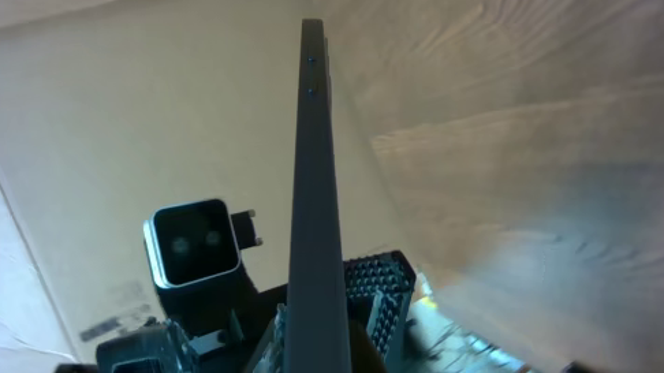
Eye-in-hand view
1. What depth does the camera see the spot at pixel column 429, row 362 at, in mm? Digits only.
3390
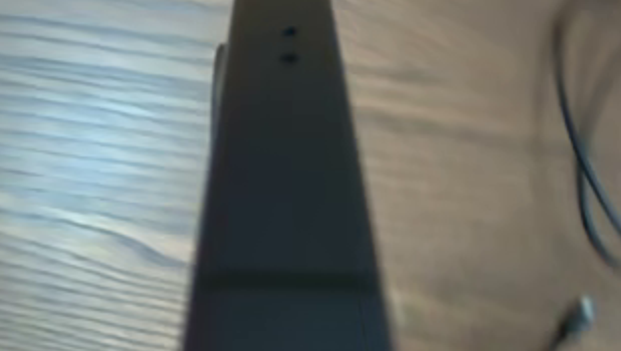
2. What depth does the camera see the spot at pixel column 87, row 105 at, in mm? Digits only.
288
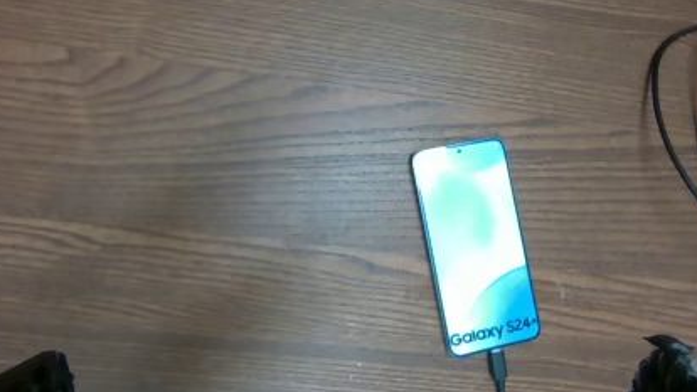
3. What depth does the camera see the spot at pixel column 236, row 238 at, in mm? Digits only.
395
